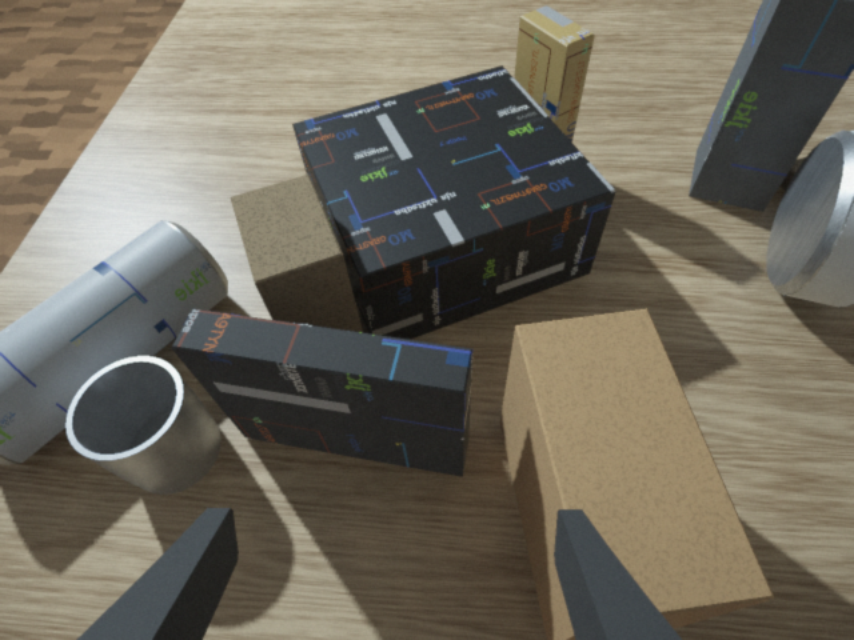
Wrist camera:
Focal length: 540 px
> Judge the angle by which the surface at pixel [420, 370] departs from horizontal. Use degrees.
0
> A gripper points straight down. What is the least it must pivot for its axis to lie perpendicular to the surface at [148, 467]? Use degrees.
89
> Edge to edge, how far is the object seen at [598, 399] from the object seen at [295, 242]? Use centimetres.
8
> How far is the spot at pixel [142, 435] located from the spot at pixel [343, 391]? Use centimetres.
13
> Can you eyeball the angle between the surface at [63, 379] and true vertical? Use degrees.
28
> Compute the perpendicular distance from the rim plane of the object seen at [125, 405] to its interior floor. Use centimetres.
4
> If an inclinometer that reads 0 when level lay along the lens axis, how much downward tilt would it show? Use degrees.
55
